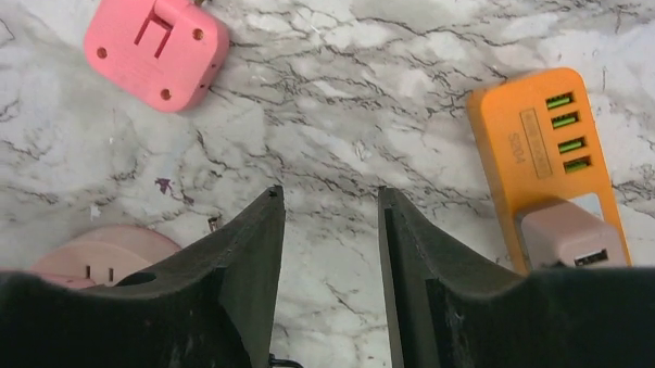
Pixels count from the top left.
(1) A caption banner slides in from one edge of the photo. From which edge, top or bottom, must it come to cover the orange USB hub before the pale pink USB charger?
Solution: bottom
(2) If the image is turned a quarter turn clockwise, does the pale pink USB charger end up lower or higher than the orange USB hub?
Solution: higher
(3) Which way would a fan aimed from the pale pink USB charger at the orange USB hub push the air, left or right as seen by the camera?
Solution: right
